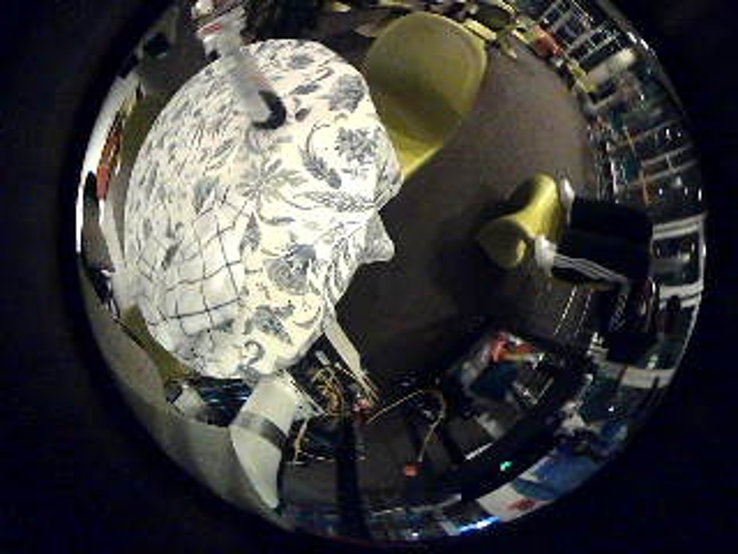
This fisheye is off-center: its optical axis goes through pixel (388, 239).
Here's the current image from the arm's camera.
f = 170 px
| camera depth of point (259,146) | 24 centimeters |
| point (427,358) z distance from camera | 104 centimeters |
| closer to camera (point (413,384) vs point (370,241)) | point (370,241) |
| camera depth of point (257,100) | 18 centimeters |
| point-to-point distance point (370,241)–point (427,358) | 118 centimeters |
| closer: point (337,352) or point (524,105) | point (337,352) |
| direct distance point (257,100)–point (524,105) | 306 centimeters |
